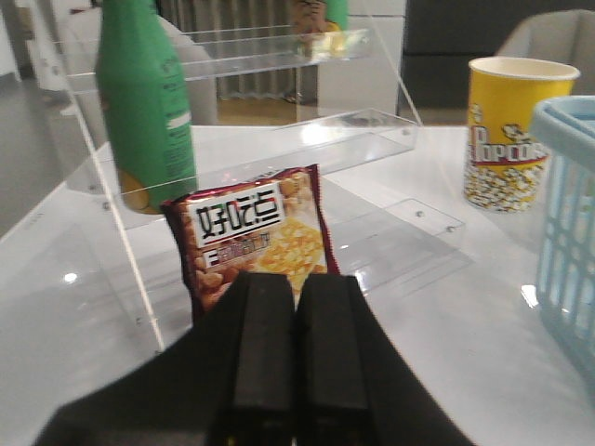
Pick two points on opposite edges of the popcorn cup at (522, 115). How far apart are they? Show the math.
Real size ≈ 19.8 cm
Opposite edges: (517, 211), (525, 59)
Size in pixels = √((525 − 517)² + (211 − 59)²) = 152 px
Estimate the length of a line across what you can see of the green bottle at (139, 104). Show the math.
Real size ≈ 6.3 cm
Opposite edges: (103, 111), (187, 96)
Size in pixels = √((187 − 103)² + (111 − 96)²) = 85 px
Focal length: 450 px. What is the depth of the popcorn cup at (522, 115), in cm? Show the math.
Depth = focal length × real size / size in pixels = 450 × 19.8 / 152 = 58.6 cm
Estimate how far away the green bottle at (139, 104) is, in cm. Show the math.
Depth = focal length × real size / size in pixels = 450 × 6.3 / 85 = 33.4 cm
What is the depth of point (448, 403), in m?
0.334
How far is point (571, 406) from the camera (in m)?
0.331
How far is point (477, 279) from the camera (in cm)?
47.0
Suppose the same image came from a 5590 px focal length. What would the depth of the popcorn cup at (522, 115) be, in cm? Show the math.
Depth = focal length × real size / size in pixels = 5590 × 19.8 / 152 = 728.2 cm
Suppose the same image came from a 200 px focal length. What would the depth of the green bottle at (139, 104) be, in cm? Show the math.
Depth = focal length × real size / size in pixels = 200 × 6.3 / 85 = 14.8 cm
